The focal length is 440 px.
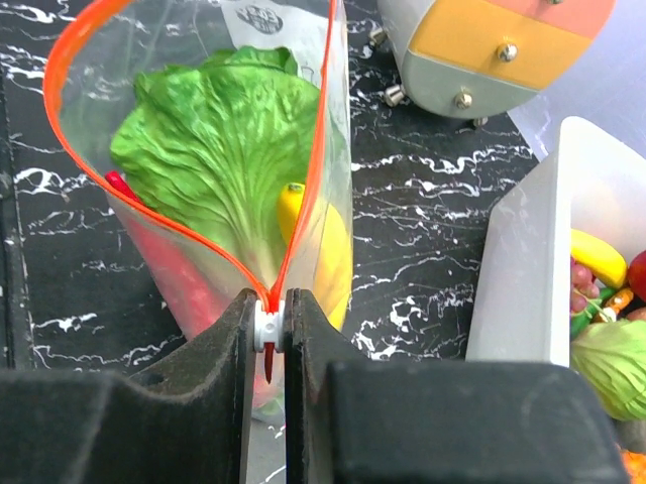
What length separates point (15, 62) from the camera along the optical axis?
41.0 cm

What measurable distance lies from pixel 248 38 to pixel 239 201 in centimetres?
9.4

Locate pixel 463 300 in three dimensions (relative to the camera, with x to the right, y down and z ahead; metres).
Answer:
(0.156, 0.066, 0.495)

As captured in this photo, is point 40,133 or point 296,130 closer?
point 296,130

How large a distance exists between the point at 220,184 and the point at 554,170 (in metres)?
0.37

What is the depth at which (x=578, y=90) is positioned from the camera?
26.72 inches

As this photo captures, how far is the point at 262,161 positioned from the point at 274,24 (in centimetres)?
8.0

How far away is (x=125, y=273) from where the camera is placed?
35.6 cm

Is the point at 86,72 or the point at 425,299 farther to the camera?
the point at 425,299

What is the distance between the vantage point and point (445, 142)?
0.63 metres

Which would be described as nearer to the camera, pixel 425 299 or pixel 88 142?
pixel 88 142

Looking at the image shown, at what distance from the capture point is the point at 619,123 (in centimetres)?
64.2

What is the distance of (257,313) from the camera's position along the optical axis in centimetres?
12.6

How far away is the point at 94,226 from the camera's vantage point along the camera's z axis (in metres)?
0.36

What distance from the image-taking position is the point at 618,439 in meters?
0.45

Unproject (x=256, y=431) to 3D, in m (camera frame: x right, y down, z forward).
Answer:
(-0.052, 0.149, 0.339)

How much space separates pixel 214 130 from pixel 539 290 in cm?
29.5
